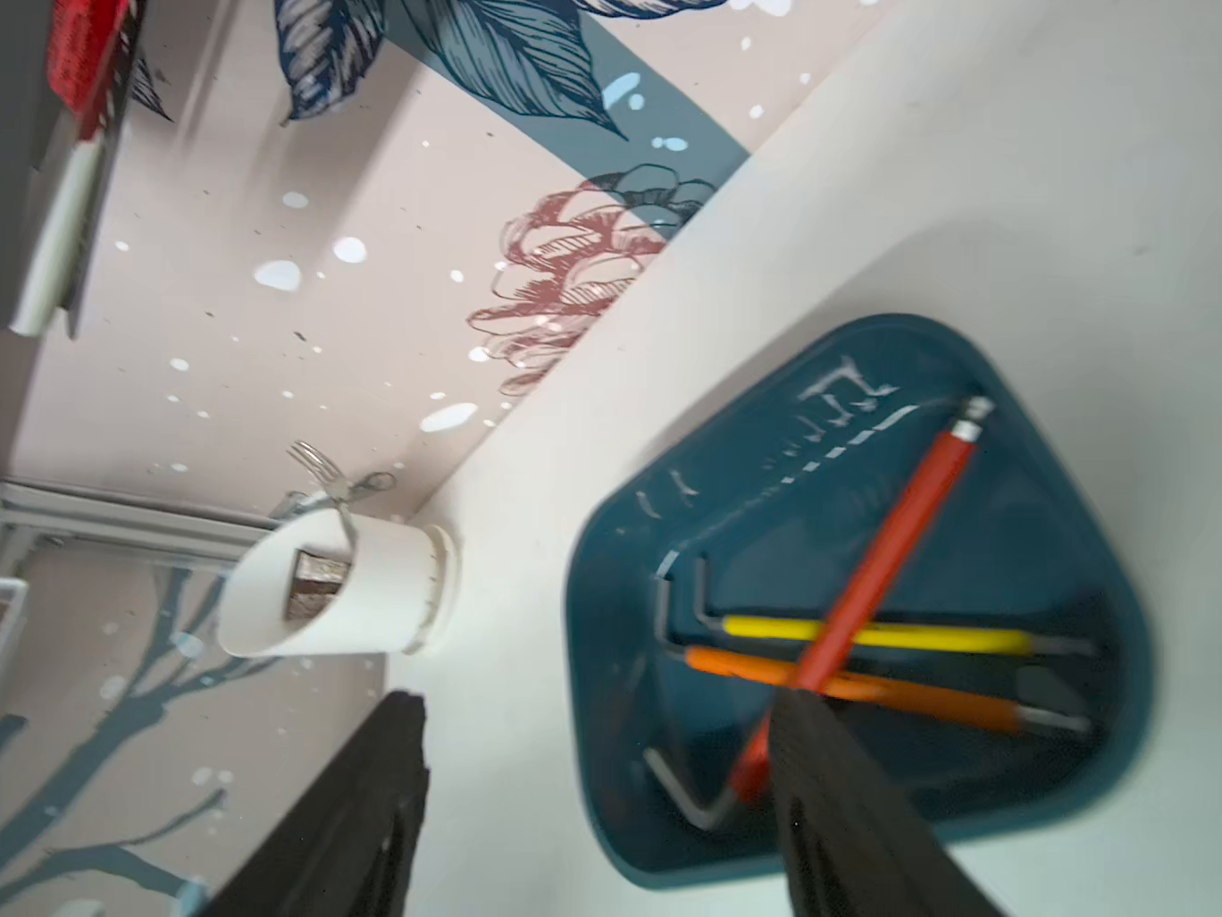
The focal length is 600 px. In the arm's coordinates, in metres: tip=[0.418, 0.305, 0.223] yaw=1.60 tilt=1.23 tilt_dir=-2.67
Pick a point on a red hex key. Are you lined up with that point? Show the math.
Red hex key: at (883, 571)
Spot straight below the gripper: (1058, 755)
Error right in the image ≈ -0.036 m
Error up in the image ≈ 0.062 m
Image right, in the arm's axes = (cos(yaw), sin(yaw)) = (cos(1.60), sin(1.60)) = (-0.029, 1.000)
Image up, in the arm's axes = (-sin(yaw), cos(yaw)) = (-1.000, -0.029)
Move = error right * image right + error up * image up = -0.036 * (-0.029, 1.000) + 0.062 * (-1.000, -0.029) = (-0.061, -0.038) m
New position = tip + move = (0.418, 0.305) + (-0.061, -0.038) = (0.357, 0.267) m
Distance to move = sqrt((-0.061)^2 + (-0.038)^2) = 0.072 m
Lined up (within 0.02 m)? 0.072 >= 0.02, so no
